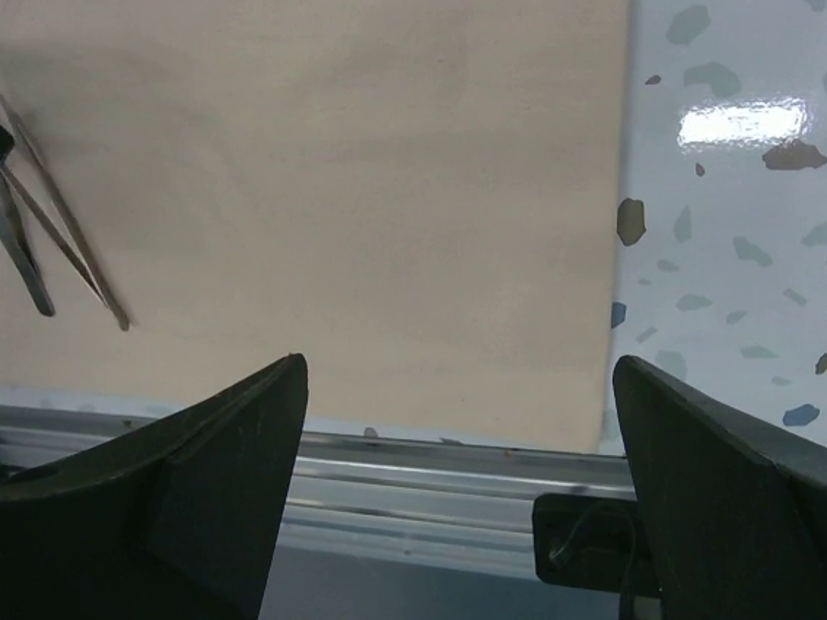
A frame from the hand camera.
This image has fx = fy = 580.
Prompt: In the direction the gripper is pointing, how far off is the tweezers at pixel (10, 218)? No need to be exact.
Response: 14 cm.

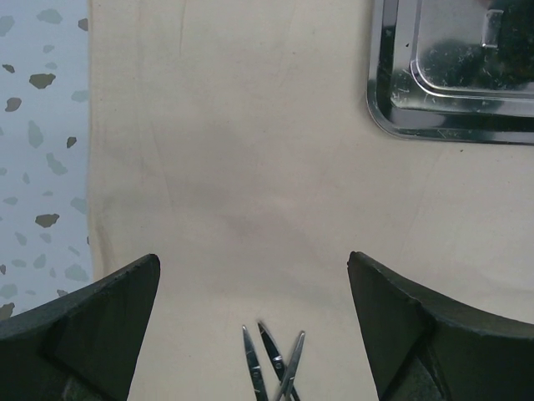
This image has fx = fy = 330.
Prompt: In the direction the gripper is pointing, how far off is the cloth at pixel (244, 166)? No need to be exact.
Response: 11 cm.

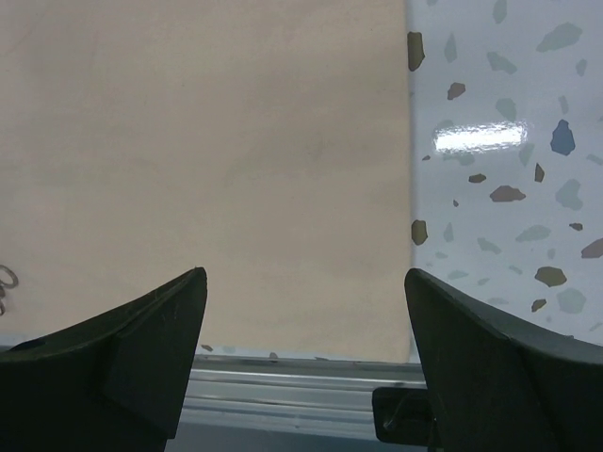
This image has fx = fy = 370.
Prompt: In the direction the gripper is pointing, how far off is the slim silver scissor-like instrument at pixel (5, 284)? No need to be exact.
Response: 12 cm.

